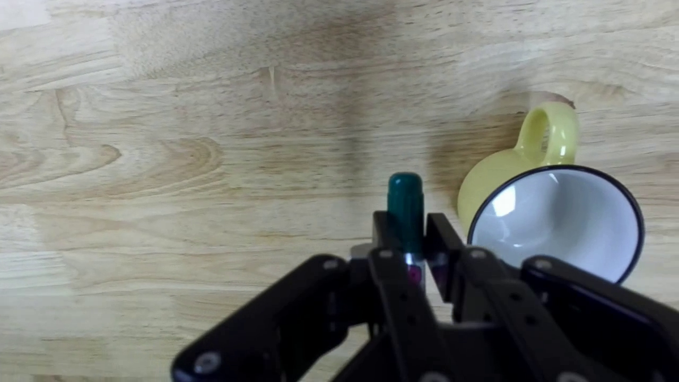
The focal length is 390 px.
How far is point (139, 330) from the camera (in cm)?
40.3
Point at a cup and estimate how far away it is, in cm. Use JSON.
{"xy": [490, 178], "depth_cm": 25.1}
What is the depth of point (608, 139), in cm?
28.7
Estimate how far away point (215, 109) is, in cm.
32.2
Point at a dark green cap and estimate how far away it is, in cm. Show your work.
Location: (406, 207)
Endpoints: (405, 172), (405, 252)
Span in pixels = 252 - 172 = 80 px
True span ~ 3.6 cm
Distance from the camera = focal length * true span / span in pixels = 390 * 3.6 / 80 = 17.6 cm
